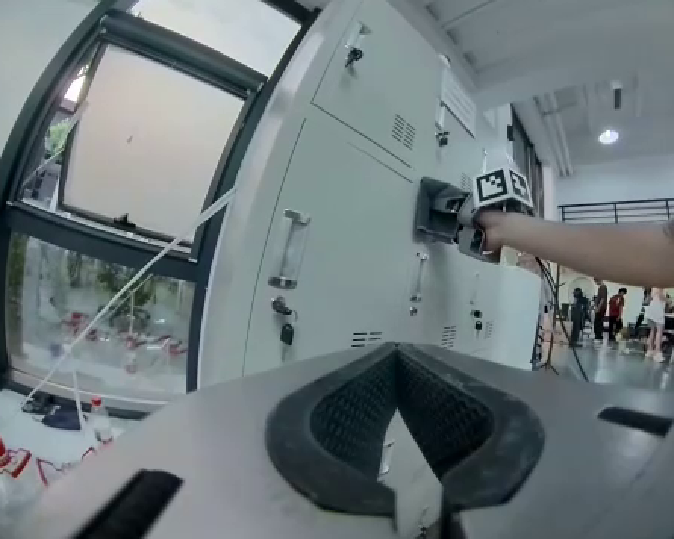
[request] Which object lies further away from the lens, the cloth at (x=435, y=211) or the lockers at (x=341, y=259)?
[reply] The cloth is further.
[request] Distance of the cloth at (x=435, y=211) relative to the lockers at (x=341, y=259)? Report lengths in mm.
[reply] About 235 mm, straight-line.
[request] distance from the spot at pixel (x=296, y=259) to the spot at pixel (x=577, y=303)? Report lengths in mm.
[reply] I get 5484 mm.
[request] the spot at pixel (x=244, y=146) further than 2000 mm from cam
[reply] nope
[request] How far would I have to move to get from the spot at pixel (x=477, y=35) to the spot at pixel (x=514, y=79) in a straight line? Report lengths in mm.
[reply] About 430 mm apart.
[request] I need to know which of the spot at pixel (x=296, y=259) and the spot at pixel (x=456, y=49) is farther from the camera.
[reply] The spot at pixel (x=456, y=49), I'd say.
